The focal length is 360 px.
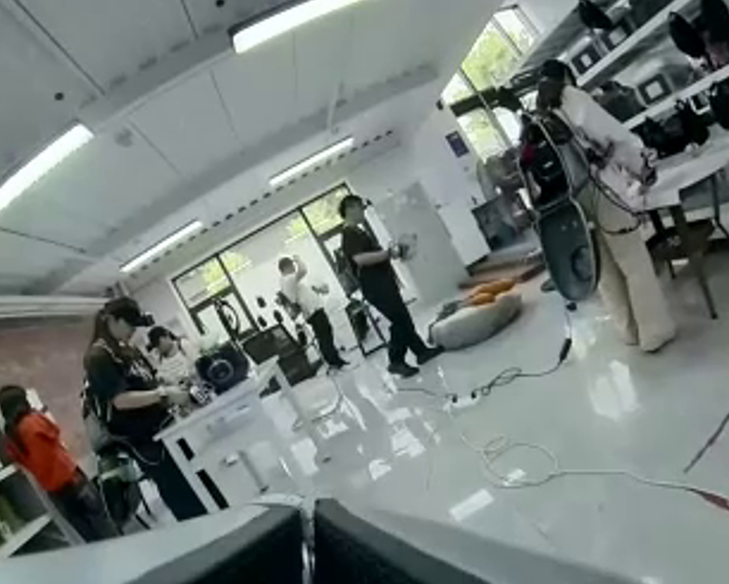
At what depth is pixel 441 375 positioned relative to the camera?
2.692 metres

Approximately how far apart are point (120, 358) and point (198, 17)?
212.1 cm

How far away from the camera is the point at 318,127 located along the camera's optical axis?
158.29 inches

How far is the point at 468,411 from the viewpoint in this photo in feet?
6.508

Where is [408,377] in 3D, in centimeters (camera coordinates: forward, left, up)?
(297.1, -37.9, -71.2)

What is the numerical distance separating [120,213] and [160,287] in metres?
1.214

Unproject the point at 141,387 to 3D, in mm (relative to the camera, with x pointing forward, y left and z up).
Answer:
(1537, 1104, -467)

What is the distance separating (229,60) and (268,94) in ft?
2.317

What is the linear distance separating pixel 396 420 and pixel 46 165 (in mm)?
2788

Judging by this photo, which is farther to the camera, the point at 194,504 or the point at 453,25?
the point at 453,25

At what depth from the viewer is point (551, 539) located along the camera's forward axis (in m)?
0.923

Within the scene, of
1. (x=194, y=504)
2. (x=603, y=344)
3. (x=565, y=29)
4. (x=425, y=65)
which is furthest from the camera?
(x=425, y=65)

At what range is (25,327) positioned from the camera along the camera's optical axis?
2849 millimetres

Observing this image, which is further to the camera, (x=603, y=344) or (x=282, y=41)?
(x=282, y=41)

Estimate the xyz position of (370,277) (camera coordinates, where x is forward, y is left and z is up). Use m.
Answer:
(3.066, -0.052, 0.123)

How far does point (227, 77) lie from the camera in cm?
258.1

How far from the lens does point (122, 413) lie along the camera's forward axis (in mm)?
1433

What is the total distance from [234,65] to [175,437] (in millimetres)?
2705

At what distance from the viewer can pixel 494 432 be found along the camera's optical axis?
5.421ft

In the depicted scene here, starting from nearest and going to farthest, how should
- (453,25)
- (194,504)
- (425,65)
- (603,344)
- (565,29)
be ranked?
1. (194,504)
2. (603,344)
3. (565,29)
4. (453,25)
5. (425,65)

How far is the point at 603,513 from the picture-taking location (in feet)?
2.984

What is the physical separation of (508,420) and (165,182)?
12.274 feet

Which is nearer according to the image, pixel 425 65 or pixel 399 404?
pixel 399 404
